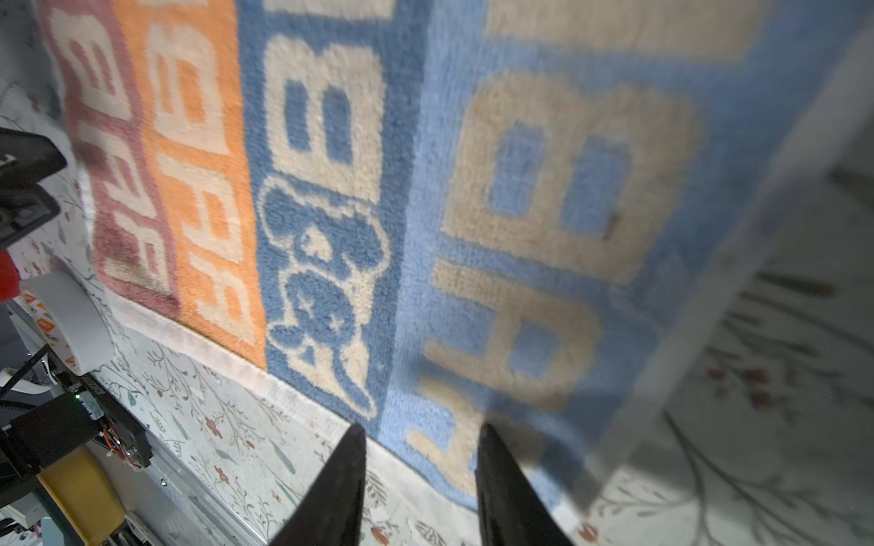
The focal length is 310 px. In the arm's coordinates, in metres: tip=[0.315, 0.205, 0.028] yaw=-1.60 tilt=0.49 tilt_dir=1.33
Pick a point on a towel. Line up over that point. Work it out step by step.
Towel: at (331, 189)
Where the gripper would land: (435, 412)
Offset right in the picture ≈ -0.030 m
Offset up in the picture ≈ 0.068 m
Picture right, in the arm's axes = (cos(yaw), sin(yaw)) = (cos(-1.60), sin(-1.60)) = (-0.029, -1.000)
Picture up, in the arm's axes = (-sin(yaw), cos(yaw)) = (1.000, -0.029)
Move = offset right * picture right + offset up * picture up = -0.030 * (-0.029, -1.000) + 0.068 * (1.000, -0.029) = (0.069, 0.028) m
Goal = tip + move = (0.315, 0.205) + (0.069, 0.028) = (0.384, 0.233) m
Distance to move = sqrt(0.069^2 + 0.028^2) = 0.074 m
Lined up to begin with (within 0.02 m)? 0.074 >= 0.02, so no
